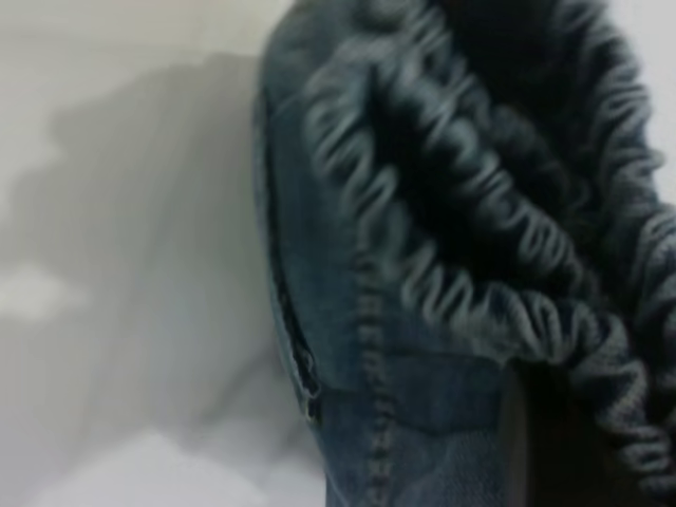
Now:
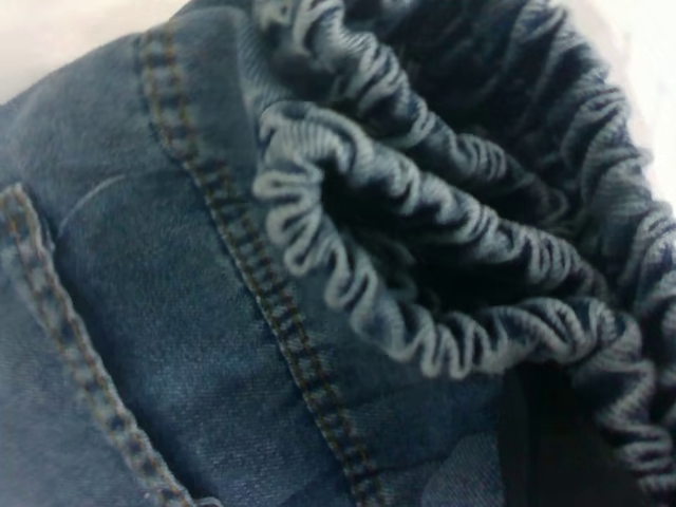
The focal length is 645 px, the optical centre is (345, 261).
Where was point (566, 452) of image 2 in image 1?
on the gripper
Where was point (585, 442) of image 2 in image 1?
on the gripper
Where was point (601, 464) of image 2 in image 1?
on the gripper
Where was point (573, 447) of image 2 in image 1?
on the gripper
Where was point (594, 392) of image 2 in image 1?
on the gripper
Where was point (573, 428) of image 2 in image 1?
on the gripper
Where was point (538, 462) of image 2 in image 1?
on the gripper
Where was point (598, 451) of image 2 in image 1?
on the gripper
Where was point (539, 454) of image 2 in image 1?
on the gripper
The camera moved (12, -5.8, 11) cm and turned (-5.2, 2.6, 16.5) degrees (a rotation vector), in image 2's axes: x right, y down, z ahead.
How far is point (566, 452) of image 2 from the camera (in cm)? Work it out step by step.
In image 1: it moves with the camera, so can't triangulate
Estimated depth ~ 9.2 cm
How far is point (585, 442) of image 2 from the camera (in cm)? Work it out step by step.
In image 1: it moves with the camera, so can't triangulate
Estimated depth ~ 9.6 cm
